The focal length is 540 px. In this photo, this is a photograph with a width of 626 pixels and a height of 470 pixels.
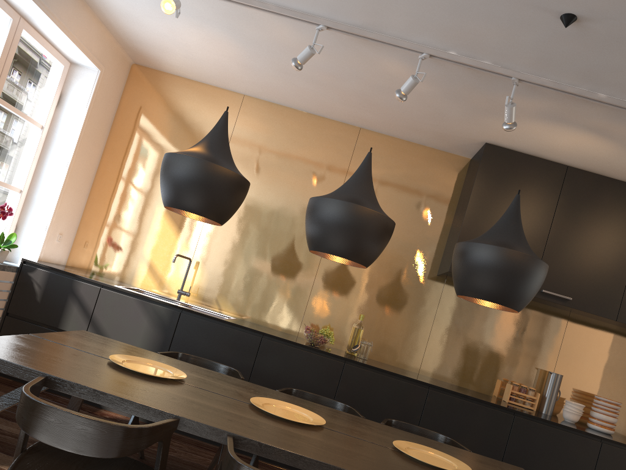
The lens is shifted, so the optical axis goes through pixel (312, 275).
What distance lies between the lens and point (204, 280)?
470 centimetres

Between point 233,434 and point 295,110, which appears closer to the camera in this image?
point 233,434

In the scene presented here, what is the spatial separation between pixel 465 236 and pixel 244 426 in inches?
107

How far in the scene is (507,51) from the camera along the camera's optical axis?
291cm

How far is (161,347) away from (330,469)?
2425mm

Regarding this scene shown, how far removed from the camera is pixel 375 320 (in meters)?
4.61

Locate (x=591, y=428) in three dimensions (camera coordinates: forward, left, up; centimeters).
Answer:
(428, -220, -121)

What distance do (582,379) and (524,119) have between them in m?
2.26

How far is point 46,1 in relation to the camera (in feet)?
11.6

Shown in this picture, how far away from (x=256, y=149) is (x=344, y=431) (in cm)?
302

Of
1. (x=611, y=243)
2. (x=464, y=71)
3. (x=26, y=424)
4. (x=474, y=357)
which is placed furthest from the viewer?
(x=474, y=357)

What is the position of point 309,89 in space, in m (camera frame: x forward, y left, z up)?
(4.23, 0.03, 1.46)

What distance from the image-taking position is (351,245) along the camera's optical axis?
90.5 inches

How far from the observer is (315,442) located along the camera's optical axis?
6.80 ft

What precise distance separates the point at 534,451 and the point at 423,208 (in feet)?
6.89

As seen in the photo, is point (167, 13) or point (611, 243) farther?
point (611, 243)

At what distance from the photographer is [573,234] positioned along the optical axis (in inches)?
163

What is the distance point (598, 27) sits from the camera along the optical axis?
2499 millimetres

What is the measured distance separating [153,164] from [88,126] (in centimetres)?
60

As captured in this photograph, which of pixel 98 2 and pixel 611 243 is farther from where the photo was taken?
pixel 611 243

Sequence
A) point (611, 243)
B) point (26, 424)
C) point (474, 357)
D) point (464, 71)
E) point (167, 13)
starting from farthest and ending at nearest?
point (474, 357) > point (611, 243) > point (464, 71) > point (167, 13) > point (26, 424)

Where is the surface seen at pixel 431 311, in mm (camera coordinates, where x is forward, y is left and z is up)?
(4603, -1012, -302)

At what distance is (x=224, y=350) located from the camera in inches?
155
